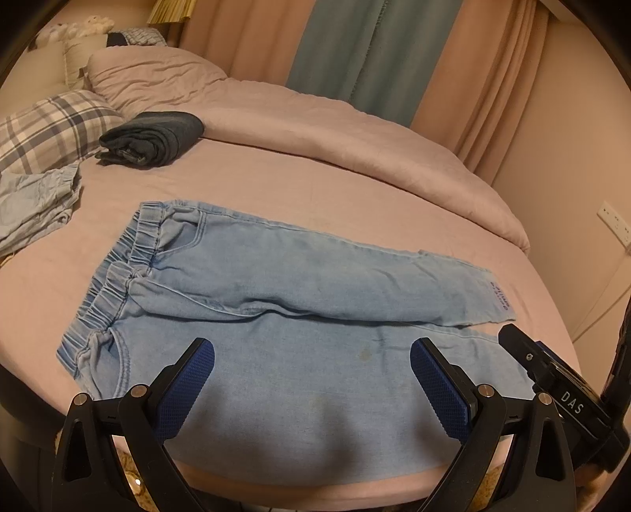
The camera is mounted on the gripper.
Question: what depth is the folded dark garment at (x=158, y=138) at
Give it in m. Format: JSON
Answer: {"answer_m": 0.372}

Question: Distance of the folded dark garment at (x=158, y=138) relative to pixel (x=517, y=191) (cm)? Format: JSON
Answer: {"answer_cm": 163.4}

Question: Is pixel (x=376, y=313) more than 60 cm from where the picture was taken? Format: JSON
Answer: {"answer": false}

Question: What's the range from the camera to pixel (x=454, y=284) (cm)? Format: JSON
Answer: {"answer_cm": 31.7}

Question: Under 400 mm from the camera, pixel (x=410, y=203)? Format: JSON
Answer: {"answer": false}

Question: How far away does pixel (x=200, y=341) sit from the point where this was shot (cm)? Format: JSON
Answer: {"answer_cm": 9.7}

